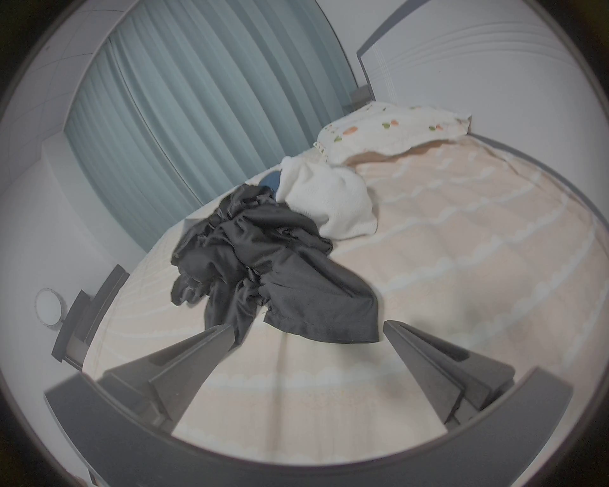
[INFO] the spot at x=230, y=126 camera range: 1077 millimetres
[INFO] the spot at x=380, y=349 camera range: 123 millimetres
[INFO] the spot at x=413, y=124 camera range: 324 millimetres
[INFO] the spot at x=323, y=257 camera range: 203 millimetres
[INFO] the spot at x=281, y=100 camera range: 973 millimetres
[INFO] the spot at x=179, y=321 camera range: 270 millimetres
